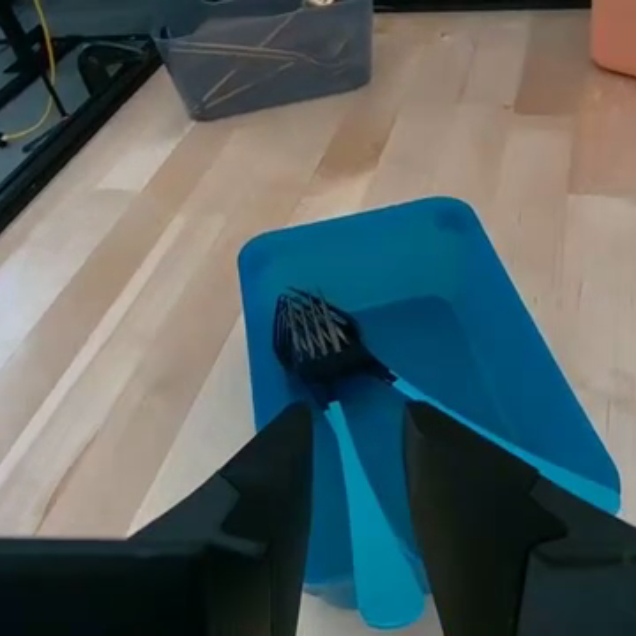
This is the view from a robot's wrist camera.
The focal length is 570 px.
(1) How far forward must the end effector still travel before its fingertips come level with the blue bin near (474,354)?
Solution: 7.8 inches
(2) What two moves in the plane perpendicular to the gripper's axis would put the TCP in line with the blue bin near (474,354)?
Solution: Right by 3.3 inches / down by 2.7 inches
